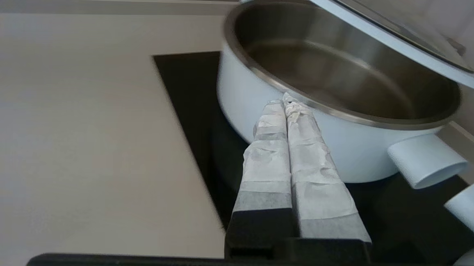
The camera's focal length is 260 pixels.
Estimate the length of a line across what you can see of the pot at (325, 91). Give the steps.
True size: about 25.8 cm
Endpoints: (222, 49), (436, 137)
Size in the image = sqrt((436 - 222)^2 + (137 - 49)^2) = 231 px
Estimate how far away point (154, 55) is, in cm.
45.4
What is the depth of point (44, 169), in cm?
26.4
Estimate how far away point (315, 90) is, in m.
0.47
